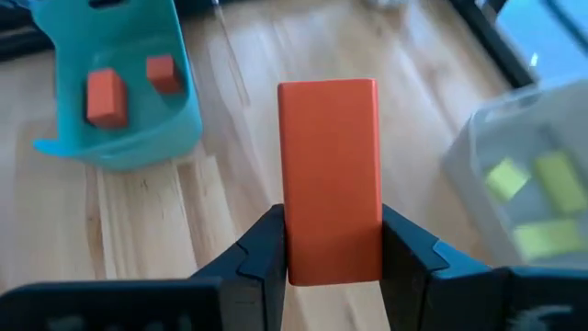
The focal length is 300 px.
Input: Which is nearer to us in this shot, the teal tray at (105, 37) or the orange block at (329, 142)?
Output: orange block
